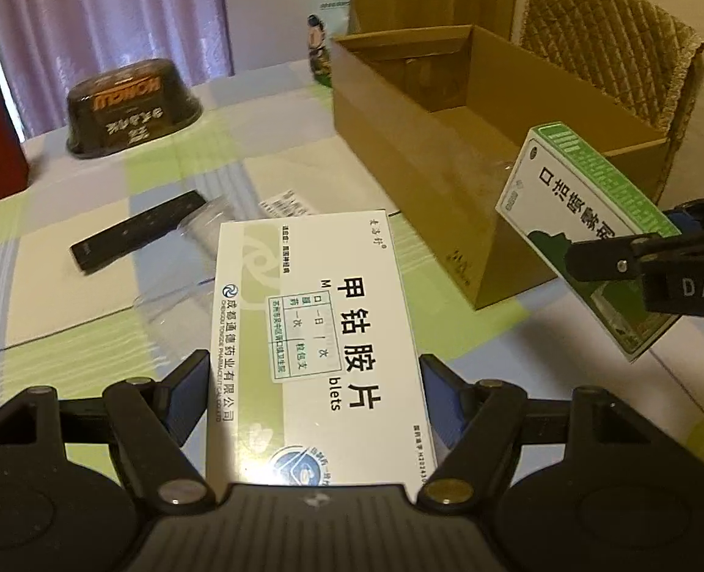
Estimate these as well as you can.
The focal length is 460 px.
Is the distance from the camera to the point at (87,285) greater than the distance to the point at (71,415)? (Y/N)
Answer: Y
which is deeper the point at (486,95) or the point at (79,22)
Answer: the point at (79,22)
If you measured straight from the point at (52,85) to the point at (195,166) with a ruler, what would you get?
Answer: roughly 1.183 m
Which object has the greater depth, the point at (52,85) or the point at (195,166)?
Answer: the point at (52,85)
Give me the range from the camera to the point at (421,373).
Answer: roughly 0.143 m
